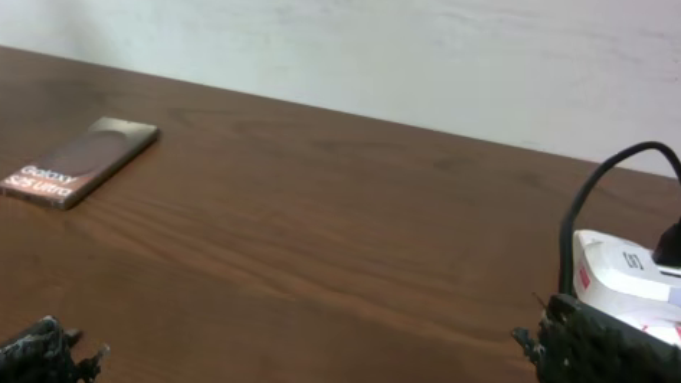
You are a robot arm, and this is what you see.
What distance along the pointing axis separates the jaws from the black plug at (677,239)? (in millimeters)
approximately 179 millimeters
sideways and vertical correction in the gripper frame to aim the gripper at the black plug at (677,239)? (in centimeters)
24.2 centimeters right, 8.3 centimeters down
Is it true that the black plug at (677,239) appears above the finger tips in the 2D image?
yes
